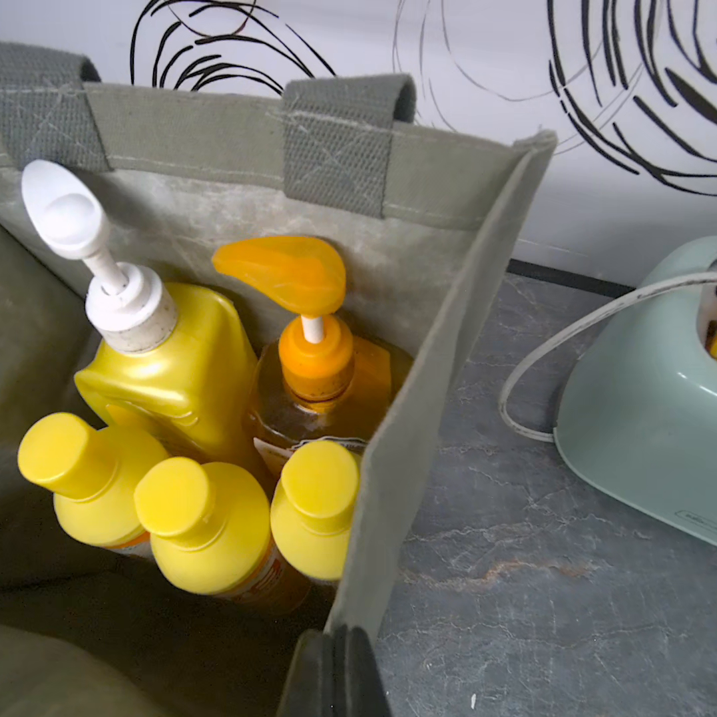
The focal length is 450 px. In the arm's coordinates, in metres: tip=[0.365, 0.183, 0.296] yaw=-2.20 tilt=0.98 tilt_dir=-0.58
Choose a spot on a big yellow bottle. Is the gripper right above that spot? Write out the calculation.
Big yellow bottle: pixel (199, 503)
Where the gripper would land: (357, 662)
Gap right in the picture ~ -0.052 m
Gap up in the picture ~ 0.045 m
Picture right, in the arm's axes = (cos(yaw), sin(yaw)) = (cos(-2.20), sin(-2.20)) = (-0.589, -0.808)
Picture up, in the arm's axes = (-sin(yaw), cos(yaw)) = (0.808, -0.589)
Move = gap right * picture right + gap up * picture up = -0.052 * (-0.589, -0.808) + 0.045 * (0.808, -0.589) = (0.067, 0.016) m
Goal = tip + move = (0.365, 0.183) + (0.067, 0.016) = (0.432, 0.199) m
Length of the move = sqrt(0.067**2 + 0.016**2) = 0.069 m
Lined up (within 0.02 m)? 0.069 >= 0.02, so no
